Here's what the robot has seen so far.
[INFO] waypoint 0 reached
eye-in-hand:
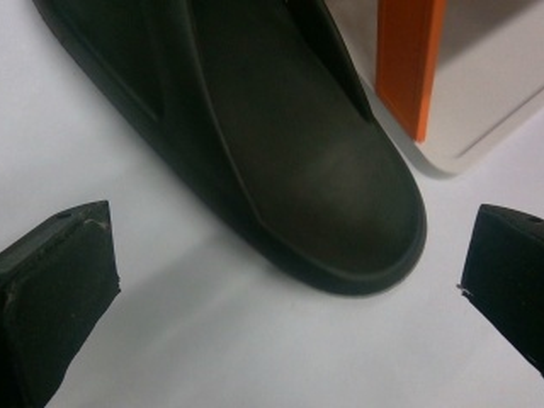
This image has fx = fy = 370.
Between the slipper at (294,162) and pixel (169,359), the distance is 0.112 meters.
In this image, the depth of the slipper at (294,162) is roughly 0.180 meters.
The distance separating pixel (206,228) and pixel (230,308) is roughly 0.042 meters.
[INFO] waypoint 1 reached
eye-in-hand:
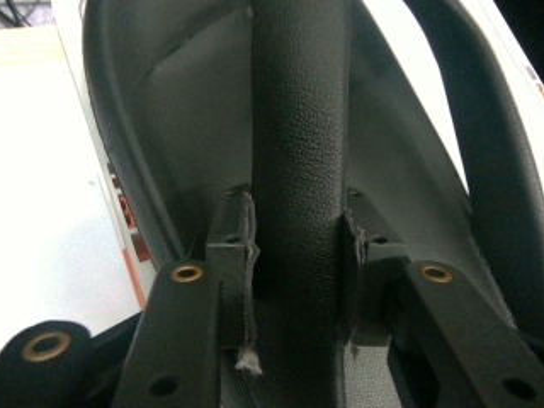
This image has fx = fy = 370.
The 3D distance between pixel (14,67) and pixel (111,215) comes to 0.155 meters.
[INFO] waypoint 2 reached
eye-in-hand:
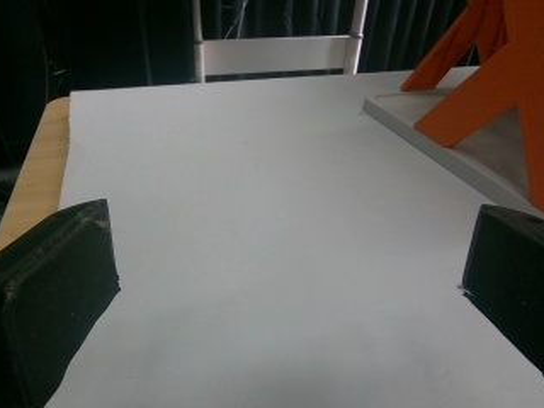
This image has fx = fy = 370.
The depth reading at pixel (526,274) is 0.080 meters.
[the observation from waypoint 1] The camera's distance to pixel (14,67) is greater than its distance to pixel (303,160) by 0.209 meters.
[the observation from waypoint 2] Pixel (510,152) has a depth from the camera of 0.267 meters.
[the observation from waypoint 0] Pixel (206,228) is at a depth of 0.190 meters.
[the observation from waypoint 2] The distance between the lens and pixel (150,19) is 1.495 meters.
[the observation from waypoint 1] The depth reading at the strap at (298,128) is 0.090 meters.
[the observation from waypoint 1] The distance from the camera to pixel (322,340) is 0.091 meters.
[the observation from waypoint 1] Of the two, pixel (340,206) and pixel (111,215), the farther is pixel (111,215).
